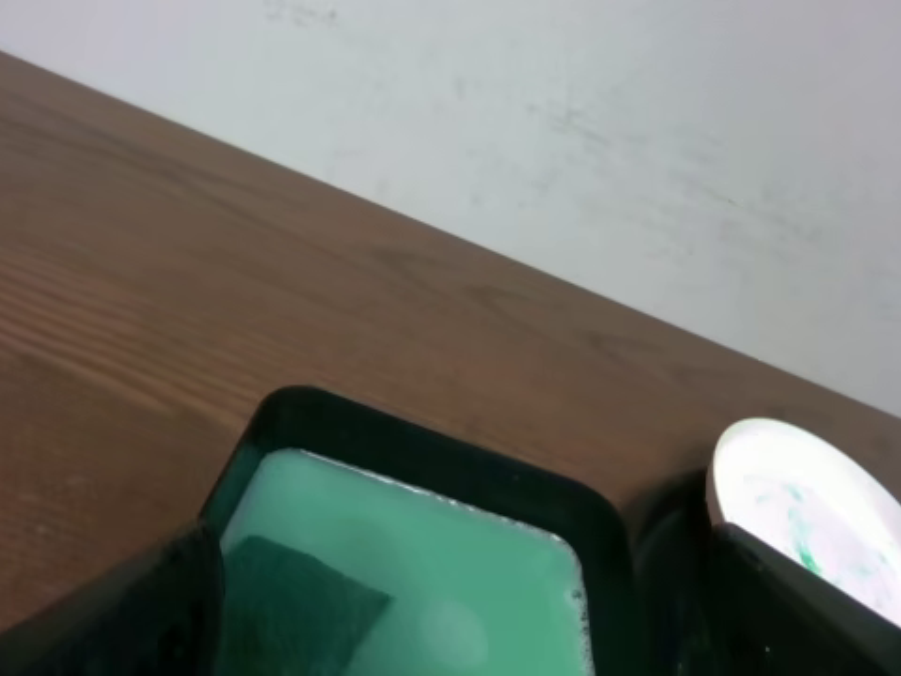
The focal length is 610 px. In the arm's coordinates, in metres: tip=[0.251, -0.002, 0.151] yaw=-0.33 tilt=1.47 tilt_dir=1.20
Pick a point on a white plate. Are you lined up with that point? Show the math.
White plate: at (815, 526)
Going straight down, the gripper lands: below the picture
Gap right in the picture: about 0.313 m
Gap up in the picture: about 0.214 m
Picture right, in the arm's axes = (cos(yaw), sin(yaw)) = (cos(-0.33), sin(-0.33)) = (0.946, -0.324)
Picture up, in the arm's axes = (-sin(yaw), cos(yaw)) = (0.324, 0.946)
Move = gap right * picture right + gap up * picture up = 0.313 * (0.946, -0.324) + 0.214 * (0.324, 0.946) = (0.365, 0.101) m
Target = tip + move = (0.251, -0.002) + (0.365, 0.101) = (0.616, 0.099) m
Distance to move = sqrt(0.365^2 + 0.101^2) = 0.379 m
Lined up (within 0.02 m)? 0.379 >= 0.02, so no
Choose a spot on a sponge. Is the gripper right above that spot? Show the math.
Sponge: at (299, 601)
Going straight down, the gripper lands: below the picture
Gap right in the picture: about -0.005 m
Gap up in the picture: about 0.086 m
Picture right, in the arm's axes = (cos(yaw), sin(yaw)) = (cos(-0.33), sin(-0.33)) = (0.946, -0.324)
Picture up, in the arm's axes = (-sin(yaw), cos(yaw)) = (0.324, 0.946)
Move = gap right * picture right + gap up * picture up = -0.005 * (0.946, -0.324) + 0.086 * (0.324, 0.946) = (0.023, 0.083) m
Target = tip + move = (0.251, -0.002) + (0.023, 0.083) = (0.274, 0.081) m
Distance to move = sqrt(0.023^2 + 0.083^2) = 0.086 m
Lined up (within 0.02 m)? 0.086 >= 0.02, so no
